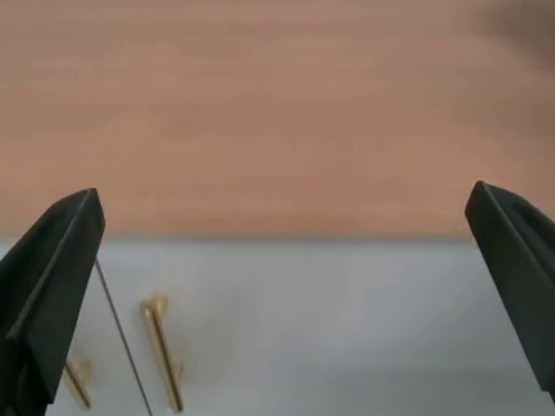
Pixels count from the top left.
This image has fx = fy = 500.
Is point (387, 28) more than 13 in from where the picture was taken?
yes
How far is it from point (188, 224) over to point (387, 28), in inches?
12.9 in
What depth would a depth sensor at the camera report for point (230, 31), in inches?
19.5 in
Point (389, 161) — depth, in inches?
13.2 in
From the camera, how far is point (188, 224), in inches?
11.2 in
If I drew a straight line from point (133, 257) to point (136, 5), how long would it be, in inches?
14.2 in
Compute the depth of point (136, 5) in camera coordinates. Measure in inches.
21.5 in
Tell me the distance from the camera to point (133, 257). Measure in inches.
11.8 in
